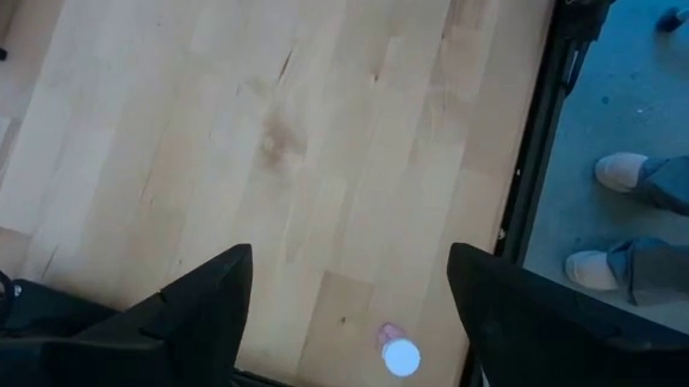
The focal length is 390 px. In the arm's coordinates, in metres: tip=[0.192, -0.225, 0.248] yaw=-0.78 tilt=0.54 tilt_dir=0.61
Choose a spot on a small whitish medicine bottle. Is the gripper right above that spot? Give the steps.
Small whitish medicine bottle: at (398, 349)
Spot straight below the gripper: (294, 265)
Gap right in the picture ≈ 0.077 m
Gap up in the picture ≈ -0.064 m
Picture right, in the arm's axes = (cos(yaw), sin(yaw)) = (cos(-0.78), sin(-0.78)) = (0.711, -0.703)
Picture up, in the arm's axes = (-sin(yaw), cos(yaw)) = (0.703, 0.711)
Move = gap right × picture right + gap up × picture up = 0.077 × (0.711, -0.703) + (-0.064) × (0.703, 0.711) = (0.010, -0.100) m
New position = tip + move = (0.192, -0.225) + (0.010, -0.100) = (0.202, -0.325) m
Distance to move = √(0.010² + (-0.100)²) = 0.100 m
Lined up (within 0.02 m)? 0.100 ≥ 0.02, so no
